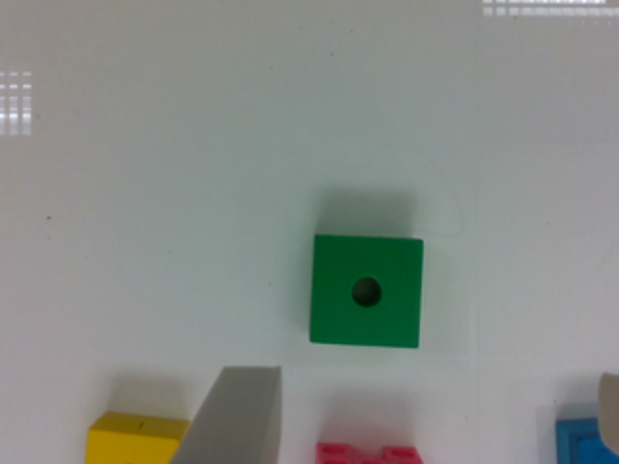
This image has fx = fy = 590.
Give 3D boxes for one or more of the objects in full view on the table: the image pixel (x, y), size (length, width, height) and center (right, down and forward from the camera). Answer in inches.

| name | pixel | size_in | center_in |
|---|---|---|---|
| green block | [366, 290] | [2.4, 2.3, 1.2] | [1.2, 1.3, 13.4] |

